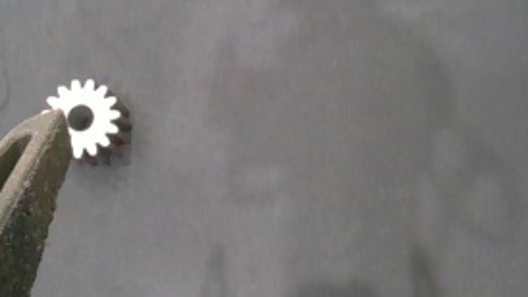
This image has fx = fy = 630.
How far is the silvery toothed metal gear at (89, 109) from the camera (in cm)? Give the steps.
Physical size ≈ 4.3 cm
Edges: (75, 81), (111, 154)
Size in the image = √((111 - 75)² + (154 - 81)²) = 81 px
Distance from the camera = focal length · physical size / size in the image = 630 · 4.3 / 81 = 33.4 cm
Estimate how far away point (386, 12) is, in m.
0.35
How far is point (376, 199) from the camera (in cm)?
33.4
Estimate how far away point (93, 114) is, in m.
0.34
